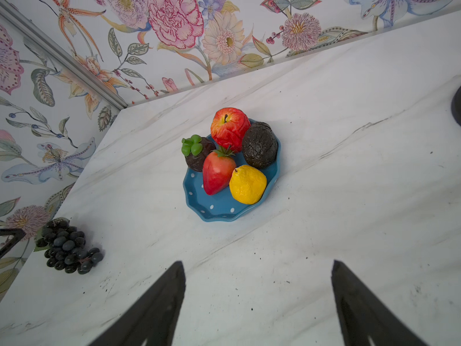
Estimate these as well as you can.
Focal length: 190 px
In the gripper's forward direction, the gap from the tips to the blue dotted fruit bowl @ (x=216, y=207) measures 21 cm.
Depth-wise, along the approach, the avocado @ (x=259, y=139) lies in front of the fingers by 22 cm.
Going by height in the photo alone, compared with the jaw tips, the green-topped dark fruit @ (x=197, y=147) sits higher.
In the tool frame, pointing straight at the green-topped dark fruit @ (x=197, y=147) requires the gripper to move down.
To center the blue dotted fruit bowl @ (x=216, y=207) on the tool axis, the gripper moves 7 cm left and 12 cm down.
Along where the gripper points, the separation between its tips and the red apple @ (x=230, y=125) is 26 cm.
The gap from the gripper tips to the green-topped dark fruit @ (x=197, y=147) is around 28 cm.
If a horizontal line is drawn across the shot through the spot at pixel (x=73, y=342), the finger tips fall above it.
